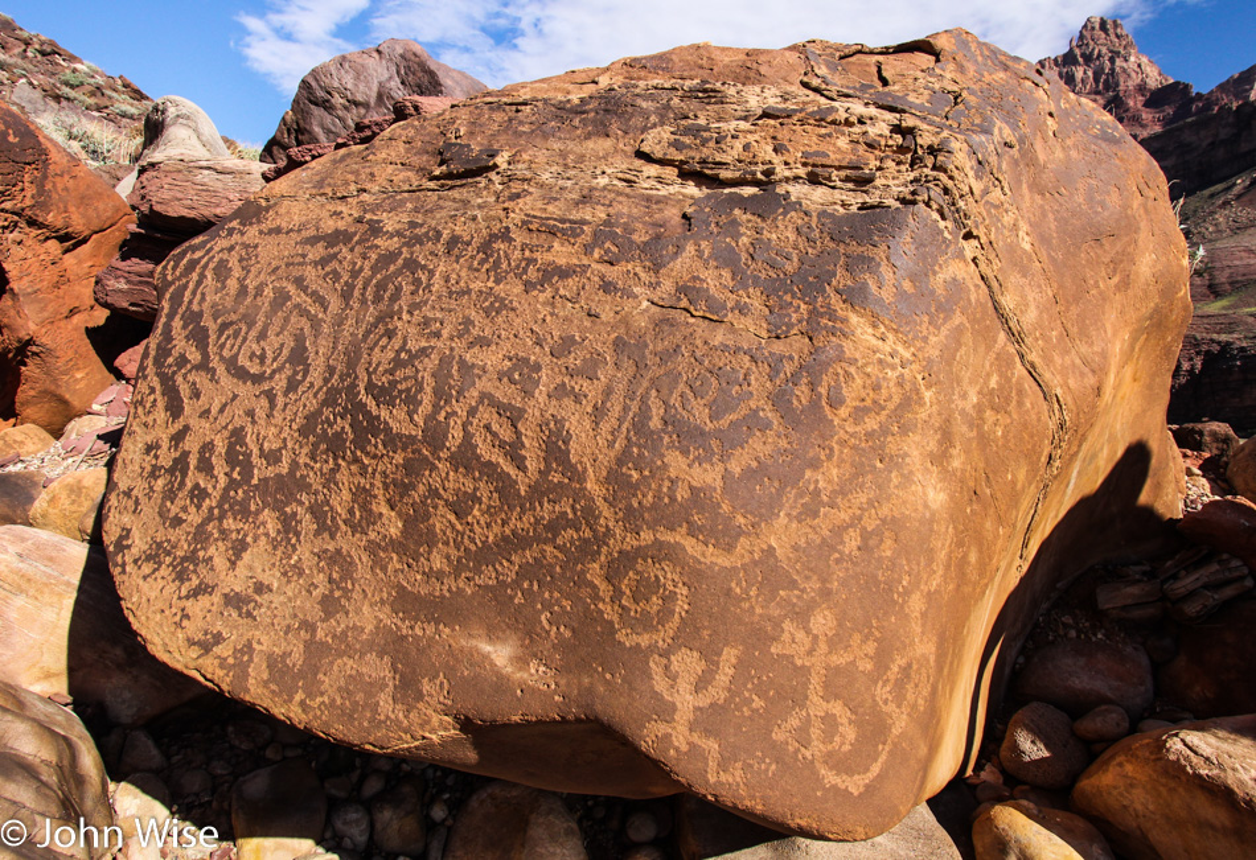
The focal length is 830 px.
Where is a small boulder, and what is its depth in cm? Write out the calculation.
Position in the image: (362, 91)
Edge pixels: (262, 149), (458, 70)
Apparent size = sqrt((458 - 262)^2 + (149 - 70)^2) = 211 px
Actual size ≈ 111.1 cm
Distance from the camera = focal length * actual size / apparent size = 830 * 111.1 / 211 = 437.0 cm
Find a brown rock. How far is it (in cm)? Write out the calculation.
Position in the image: (661, 420)
Edge pixels: (106, 531), (1185, 317)
Apparent size = sqrt((1185 - 106)^2 + (531 - 317)^2) = 1100 px
Actual size ≈ 216.0 cm
Distance from the camera = focal length * actual size / apparent size = 830 * 216.0 / 1100 = 163.0 cm
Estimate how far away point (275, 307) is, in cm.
179.6
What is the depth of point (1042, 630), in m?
2.084
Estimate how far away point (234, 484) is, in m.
1.712
